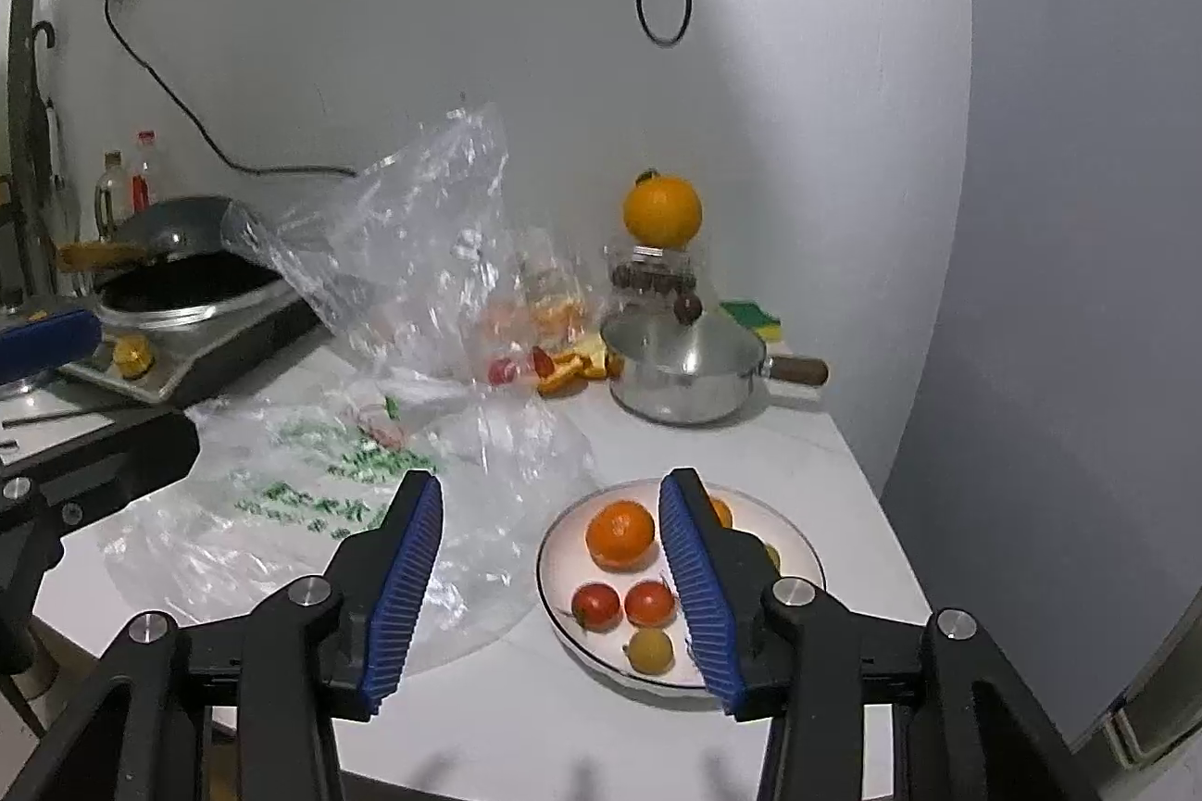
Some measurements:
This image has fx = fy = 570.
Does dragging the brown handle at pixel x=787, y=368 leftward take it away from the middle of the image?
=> No
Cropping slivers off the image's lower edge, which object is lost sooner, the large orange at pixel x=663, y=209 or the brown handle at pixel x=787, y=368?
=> The brown handle
